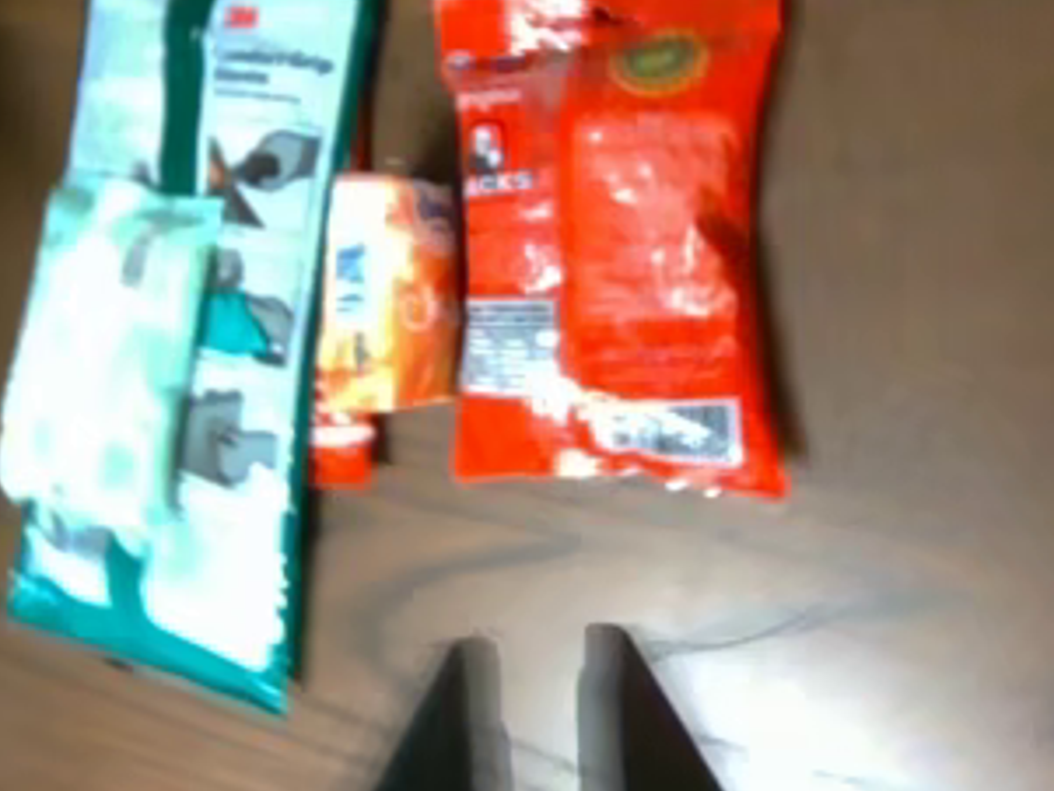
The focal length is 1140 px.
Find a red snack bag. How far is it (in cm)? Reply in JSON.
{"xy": [607, 68], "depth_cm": 34.3}
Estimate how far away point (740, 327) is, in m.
0.33
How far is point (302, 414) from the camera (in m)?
0.40
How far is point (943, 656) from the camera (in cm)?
33.2
